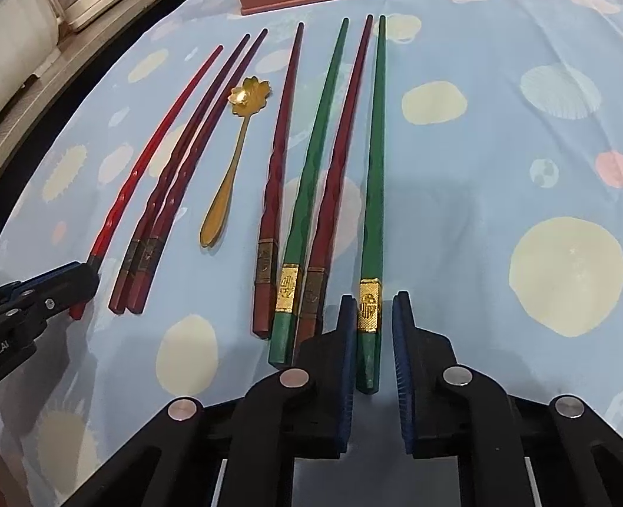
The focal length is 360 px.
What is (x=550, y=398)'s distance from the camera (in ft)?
0.301

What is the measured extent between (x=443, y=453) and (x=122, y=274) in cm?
17.1

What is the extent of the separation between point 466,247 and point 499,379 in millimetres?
51

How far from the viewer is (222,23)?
30.8 cm

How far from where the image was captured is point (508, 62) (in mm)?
165

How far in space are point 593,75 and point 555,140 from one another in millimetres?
67

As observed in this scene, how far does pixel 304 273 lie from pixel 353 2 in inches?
9.62

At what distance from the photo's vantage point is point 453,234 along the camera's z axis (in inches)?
5.16

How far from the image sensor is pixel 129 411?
0.140 m

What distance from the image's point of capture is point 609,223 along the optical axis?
10.8 cm

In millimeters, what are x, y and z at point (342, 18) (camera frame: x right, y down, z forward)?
(17, -180, 240)

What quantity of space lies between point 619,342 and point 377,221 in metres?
0.105

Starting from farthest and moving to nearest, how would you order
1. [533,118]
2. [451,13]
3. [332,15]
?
[332,15], [451,13], [533,118]

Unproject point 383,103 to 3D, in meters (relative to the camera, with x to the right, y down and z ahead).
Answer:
(0.036, -0.078, 0.177)

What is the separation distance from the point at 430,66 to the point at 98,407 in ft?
0.837

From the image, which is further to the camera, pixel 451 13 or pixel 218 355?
pixel 451 13

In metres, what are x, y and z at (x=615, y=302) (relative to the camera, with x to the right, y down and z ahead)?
(0.105, 0.021, 0.095)

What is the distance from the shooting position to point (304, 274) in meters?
0.144

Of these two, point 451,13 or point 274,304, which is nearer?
point 274,304

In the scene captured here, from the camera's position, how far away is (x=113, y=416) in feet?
0.462

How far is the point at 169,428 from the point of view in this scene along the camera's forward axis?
6.4 centimetres

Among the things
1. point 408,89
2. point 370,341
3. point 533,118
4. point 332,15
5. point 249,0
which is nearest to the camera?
point 370,341
